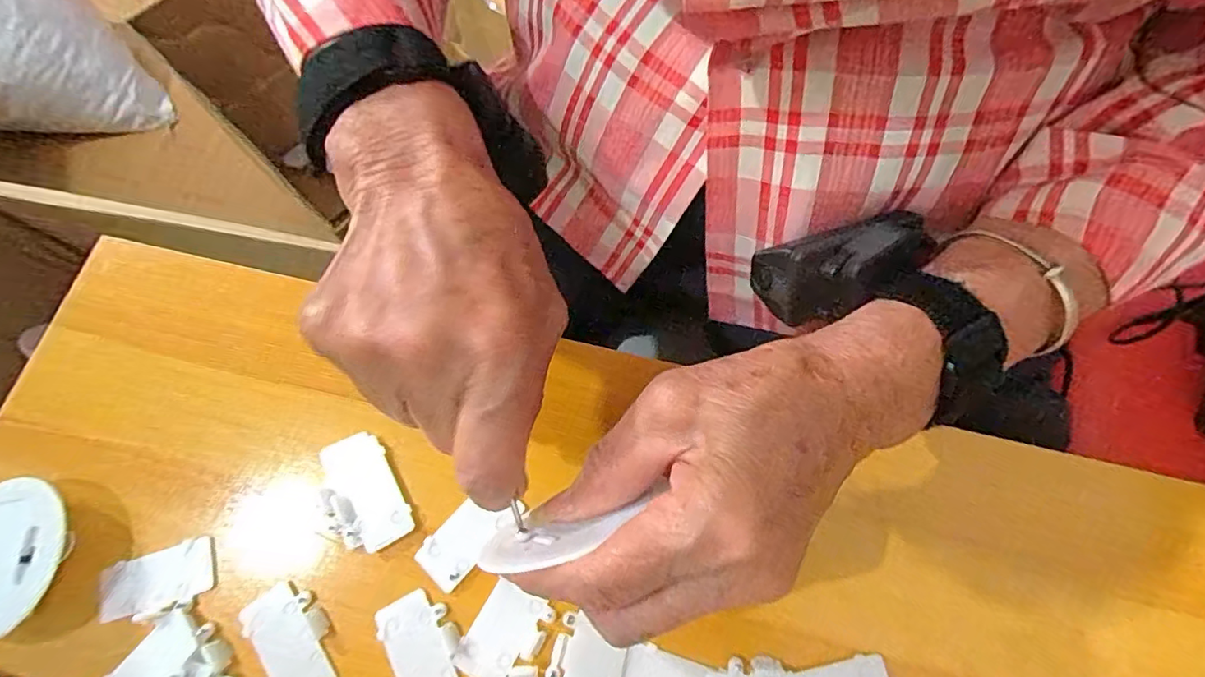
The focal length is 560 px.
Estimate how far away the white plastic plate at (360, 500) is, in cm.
24.9
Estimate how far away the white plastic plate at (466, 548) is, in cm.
24.4
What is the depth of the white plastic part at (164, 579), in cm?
24.0
